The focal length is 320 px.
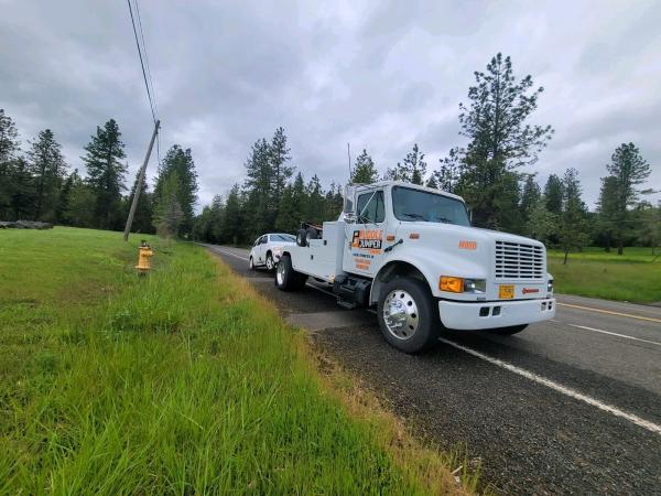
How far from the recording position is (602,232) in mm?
57531

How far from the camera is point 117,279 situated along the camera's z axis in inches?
268

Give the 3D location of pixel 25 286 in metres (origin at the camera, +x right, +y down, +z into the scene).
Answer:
(-4.75, 0.59, 4.95)

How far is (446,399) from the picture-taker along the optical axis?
9.62 ft

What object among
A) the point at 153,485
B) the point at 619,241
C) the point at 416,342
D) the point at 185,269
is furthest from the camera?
the point at 619,241

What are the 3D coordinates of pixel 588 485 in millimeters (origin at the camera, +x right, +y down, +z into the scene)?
(1605, 1475, 1969)

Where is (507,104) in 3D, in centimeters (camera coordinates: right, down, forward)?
(1432, -1164, 2566)

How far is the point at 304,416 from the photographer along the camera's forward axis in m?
2.15

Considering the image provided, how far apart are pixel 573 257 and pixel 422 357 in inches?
2015

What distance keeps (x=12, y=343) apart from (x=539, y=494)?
4337 millimetres

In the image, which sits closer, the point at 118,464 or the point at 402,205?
the point at 118,464

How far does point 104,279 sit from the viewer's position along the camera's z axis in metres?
6.59

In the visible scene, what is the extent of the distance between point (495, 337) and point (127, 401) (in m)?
4.93

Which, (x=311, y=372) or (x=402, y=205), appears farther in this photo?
(x=402, y=205)

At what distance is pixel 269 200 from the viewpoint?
5738 centimetres

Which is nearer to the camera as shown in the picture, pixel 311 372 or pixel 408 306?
pixel 311 372

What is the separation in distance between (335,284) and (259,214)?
5233 cm

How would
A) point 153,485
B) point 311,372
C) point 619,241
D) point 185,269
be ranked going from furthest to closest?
point 619,241
point 185,269
point 311,372
point 153,485

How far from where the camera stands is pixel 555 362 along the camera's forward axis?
4.07 m

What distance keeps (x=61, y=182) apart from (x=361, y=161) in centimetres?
7172

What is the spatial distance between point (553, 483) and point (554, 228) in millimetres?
39664

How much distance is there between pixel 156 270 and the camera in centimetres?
927

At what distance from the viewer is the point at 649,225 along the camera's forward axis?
2622 centimetres
